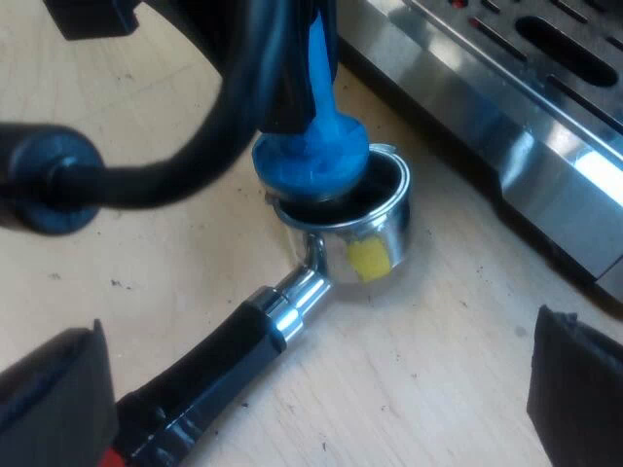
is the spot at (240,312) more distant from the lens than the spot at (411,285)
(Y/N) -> N
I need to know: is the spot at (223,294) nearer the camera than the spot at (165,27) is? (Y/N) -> Y
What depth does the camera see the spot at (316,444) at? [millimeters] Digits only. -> 226
